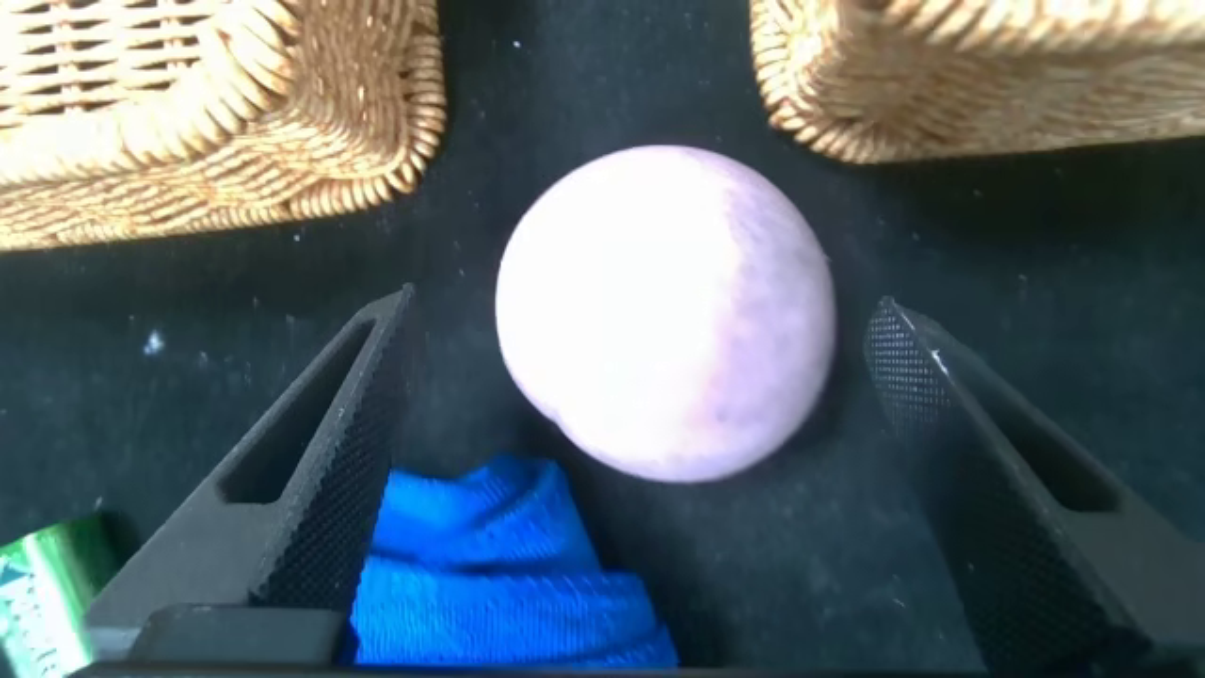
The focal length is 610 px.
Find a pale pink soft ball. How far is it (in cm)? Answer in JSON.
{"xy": [667, 313], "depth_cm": 10.3}
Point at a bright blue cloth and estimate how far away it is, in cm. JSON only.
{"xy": [486, 592], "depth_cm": 12.7}
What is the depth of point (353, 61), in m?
0.116
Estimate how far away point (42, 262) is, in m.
0.171
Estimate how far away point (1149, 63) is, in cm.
9.2
